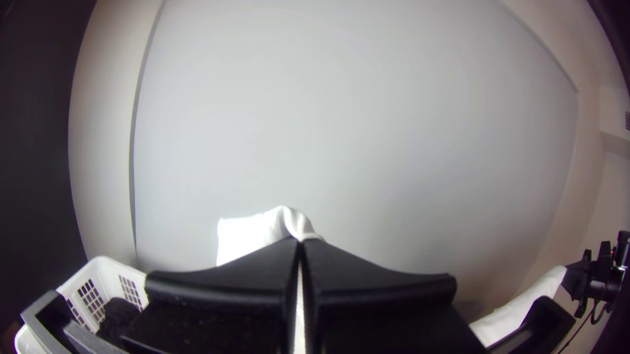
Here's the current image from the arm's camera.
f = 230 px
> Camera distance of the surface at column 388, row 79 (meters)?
Somewhere near 0.514 m.
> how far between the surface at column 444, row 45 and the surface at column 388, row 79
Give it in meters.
Best guess: 0.230 m.
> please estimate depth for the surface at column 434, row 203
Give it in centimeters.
That's 57.8 cm.
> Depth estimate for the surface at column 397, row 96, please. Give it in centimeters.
It's about 52.1 cm away.
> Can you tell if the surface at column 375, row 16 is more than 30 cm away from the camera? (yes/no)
Yes.
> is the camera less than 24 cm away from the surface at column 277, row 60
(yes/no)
No.
